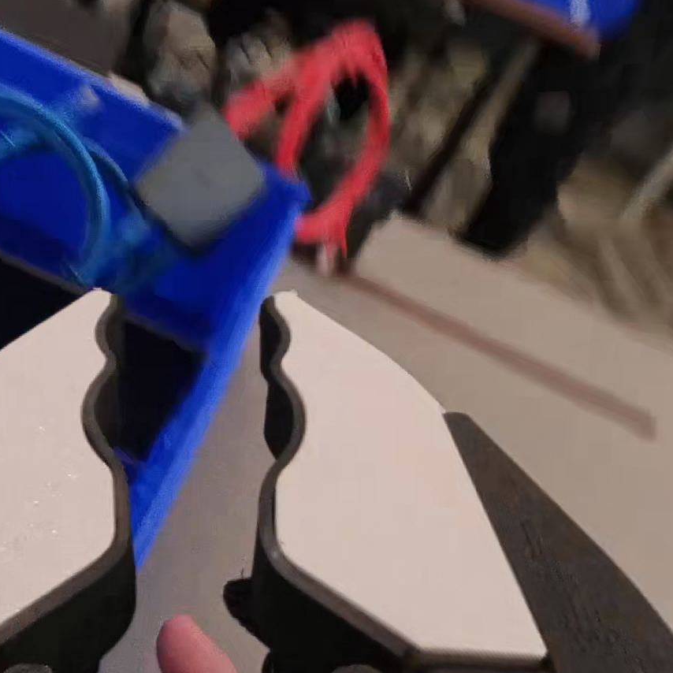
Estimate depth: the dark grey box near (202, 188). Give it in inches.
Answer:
~10.2 inches
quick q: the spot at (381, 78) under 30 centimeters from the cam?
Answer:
no
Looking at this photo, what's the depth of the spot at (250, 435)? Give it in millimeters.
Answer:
~339 millimeters
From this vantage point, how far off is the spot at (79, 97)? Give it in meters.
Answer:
~0.322 meters
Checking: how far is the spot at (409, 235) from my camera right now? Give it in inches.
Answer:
~25.7 inches
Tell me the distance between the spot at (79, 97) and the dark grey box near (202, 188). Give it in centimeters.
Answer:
~12.5 centimeters
